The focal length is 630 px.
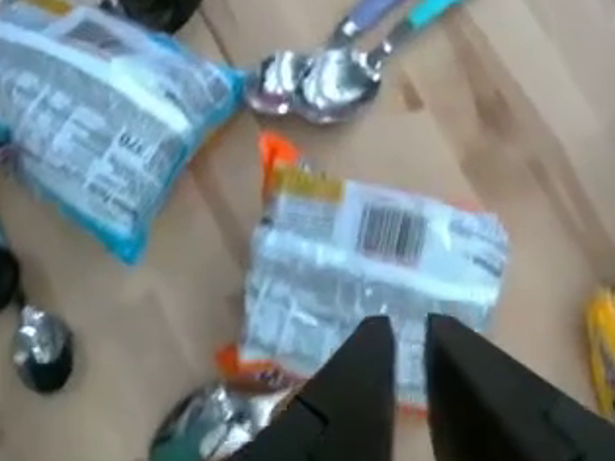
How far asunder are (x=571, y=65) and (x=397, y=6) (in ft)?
0.357

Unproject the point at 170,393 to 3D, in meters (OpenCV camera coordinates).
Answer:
(-0.067, 0.081, 0.320)

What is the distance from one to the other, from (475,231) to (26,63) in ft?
0.723

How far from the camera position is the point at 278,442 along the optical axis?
0.214 ft

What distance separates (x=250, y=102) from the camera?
1.115 feet

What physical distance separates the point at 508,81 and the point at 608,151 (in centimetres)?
7.1

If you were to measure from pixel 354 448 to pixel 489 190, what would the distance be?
30.5 centimetres

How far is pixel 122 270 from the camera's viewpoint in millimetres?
334

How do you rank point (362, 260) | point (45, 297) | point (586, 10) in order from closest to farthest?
point (362, 260)
point (45, 297)
point (586, 10)

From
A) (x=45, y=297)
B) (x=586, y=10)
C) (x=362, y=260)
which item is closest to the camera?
(x=362, y=260)

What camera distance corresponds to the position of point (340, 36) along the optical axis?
0.365 metres

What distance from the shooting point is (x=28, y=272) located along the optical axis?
332 mm

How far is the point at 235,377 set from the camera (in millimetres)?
320

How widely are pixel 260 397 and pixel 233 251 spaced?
7.6cm

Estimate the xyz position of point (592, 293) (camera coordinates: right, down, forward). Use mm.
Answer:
(157, 35, 337)

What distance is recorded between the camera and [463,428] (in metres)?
0.083

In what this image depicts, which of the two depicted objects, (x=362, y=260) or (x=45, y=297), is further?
(x=45, y=297)

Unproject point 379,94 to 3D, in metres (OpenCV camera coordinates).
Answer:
(0.041, -0.076, 0.360)

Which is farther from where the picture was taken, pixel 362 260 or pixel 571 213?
pixel 571 213

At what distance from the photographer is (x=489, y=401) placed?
0.073m

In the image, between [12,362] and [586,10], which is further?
[586,10]

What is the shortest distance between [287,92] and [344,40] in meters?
0.057

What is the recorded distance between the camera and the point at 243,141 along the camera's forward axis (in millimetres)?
351
